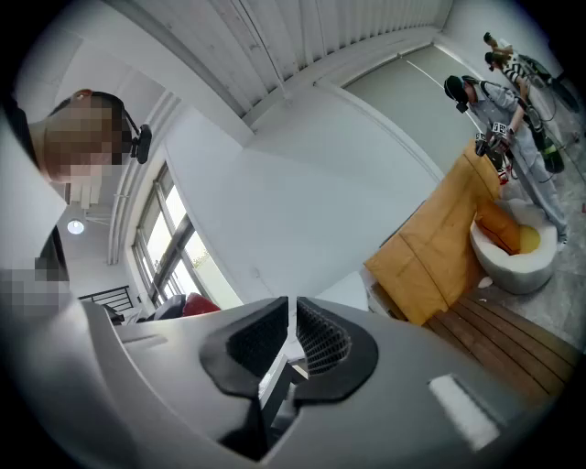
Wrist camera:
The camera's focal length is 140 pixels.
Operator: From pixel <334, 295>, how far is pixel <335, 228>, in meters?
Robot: 0.534m.
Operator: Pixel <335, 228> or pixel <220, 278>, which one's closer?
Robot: Pixel <335, 228>.
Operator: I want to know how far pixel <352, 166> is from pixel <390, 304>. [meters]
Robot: 1.220m.
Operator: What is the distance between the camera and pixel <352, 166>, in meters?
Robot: 1.067m.
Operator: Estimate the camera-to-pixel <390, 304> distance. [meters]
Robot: 0.946m.
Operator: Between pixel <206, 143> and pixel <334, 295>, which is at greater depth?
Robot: Pixel <206, 143>.
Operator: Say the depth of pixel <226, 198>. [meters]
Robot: 1.414m.
